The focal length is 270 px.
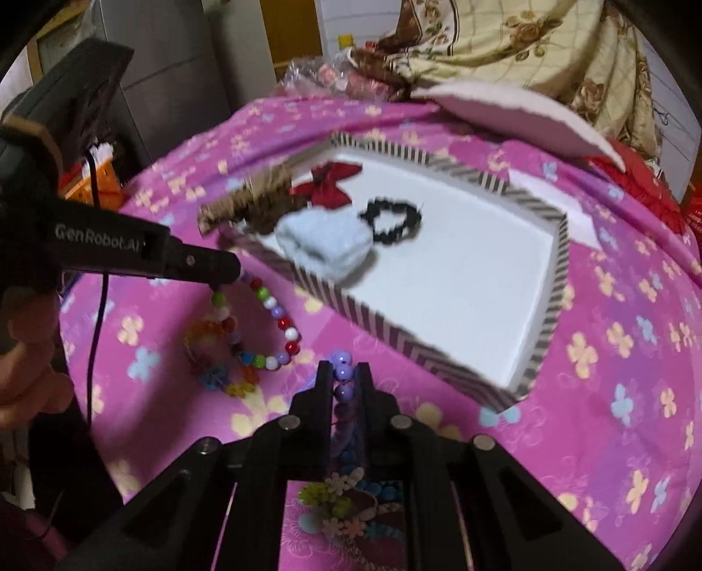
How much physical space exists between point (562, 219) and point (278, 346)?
12.29 inches

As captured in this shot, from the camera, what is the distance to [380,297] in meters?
0.209

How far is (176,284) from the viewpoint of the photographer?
0.825 ft

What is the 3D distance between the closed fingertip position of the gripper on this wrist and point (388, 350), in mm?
64

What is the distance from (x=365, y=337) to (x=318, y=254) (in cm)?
7.0

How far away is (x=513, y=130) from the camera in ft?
1.133

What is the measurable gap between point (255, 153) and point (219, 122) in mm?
1190

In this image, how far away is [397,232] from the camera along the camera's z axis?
0.772ft

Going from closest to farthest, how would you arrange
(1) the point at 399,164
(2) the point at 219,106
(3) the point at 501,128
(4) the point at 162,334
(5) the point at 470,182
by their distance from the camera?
(4) the point at 162,334
(5) the point at 470,182
(1) the point at 399,164
(3) the point at 501,128
(2) the point at 219,106

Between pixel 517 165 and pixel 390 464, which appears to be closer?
pixel 390 464

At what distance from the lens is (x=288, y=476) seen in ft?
0.203

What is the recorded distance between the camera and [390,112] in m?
0.504

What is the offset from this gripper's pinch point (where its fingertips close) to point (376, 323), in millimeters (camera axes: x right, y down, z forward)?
(23, -22, 40)

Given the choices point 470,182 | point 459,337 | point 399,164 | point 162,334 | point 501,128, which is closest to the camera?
point 459,337

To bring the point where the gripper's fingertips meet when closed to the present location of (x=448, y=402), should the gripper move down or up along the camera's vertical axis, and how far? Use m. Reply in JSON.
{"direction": "down", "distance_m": 0.030}

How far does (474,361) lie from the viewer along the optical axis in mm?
169

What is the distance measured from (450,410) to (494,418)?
0.107 feet

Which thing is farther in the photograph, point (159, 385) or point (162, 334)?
point (162, 334)

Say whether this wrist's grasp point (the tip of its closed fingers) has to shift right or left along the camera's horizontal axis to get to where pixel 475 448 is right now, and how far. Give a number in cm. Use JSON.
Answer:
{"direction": "right", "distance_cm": 3.6}

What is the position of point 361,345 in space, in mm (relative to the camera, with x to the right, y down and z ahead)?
(16, 32, 189)

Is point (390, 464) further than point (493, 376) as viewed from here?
No

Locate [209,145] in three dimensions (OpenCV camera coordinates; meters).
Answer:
(-0.325, -0.391, 0.537)

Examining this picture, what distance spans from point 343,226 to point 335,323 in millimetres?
74

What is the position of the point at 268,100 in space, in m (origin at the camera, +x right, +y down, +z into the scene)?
(-0.229, -0.650, 0.676)

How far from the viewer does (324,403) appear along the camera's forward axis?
0.086 m

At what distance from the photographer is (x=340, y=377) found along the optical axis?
12.2 cm

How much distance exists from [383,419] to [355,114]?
0.639m
